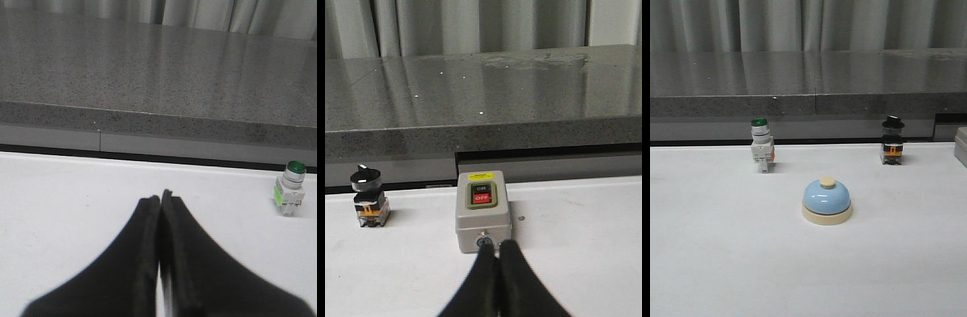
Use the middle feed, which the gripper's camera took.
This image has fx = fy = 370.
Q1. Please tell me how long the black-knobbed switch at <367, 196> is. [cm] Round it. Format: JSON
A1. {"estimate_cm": 8}

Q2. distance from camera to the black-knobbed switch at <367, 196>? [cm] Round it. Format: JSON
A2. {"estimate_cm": 43}

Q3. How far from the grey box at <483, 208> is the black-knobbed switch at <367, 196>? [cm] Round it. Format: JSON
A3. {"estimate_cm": 14}

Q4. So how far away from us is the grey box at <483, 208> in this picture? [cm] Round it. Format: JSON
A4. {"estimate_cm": 39}

